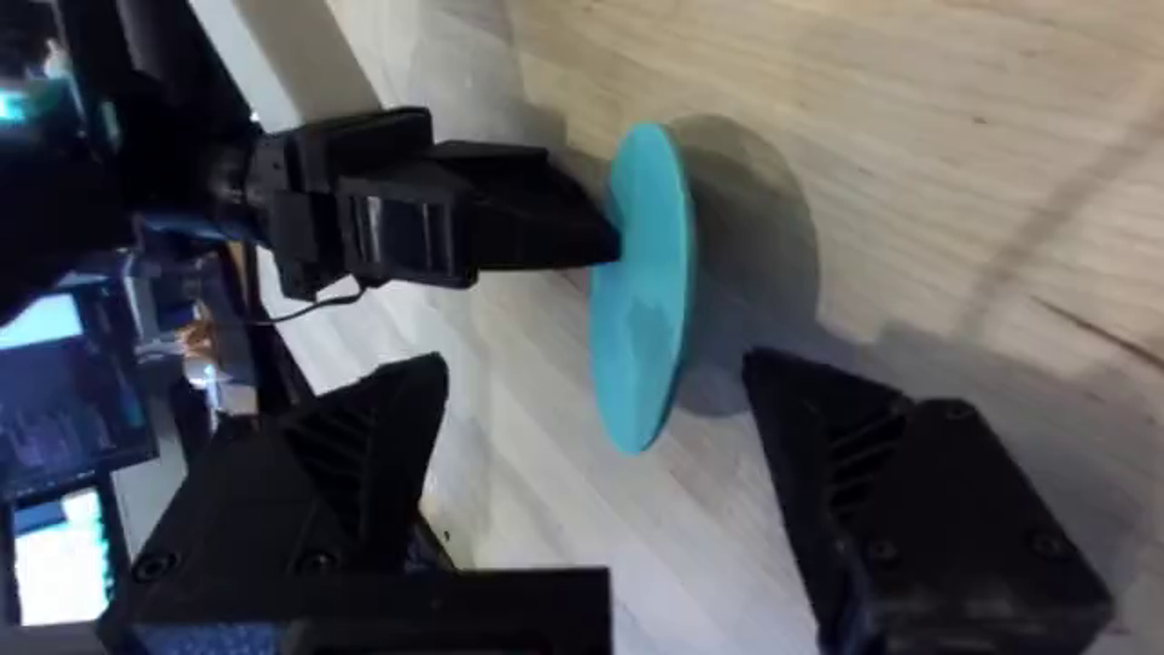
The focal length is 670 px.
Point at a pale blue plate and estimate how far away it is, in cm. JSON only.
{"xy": [644, 284], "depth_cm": 22.5}
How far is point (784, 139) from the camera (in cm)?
20.7
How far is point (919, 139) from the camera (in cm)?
17.5
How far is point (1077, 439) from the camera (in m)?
0.159
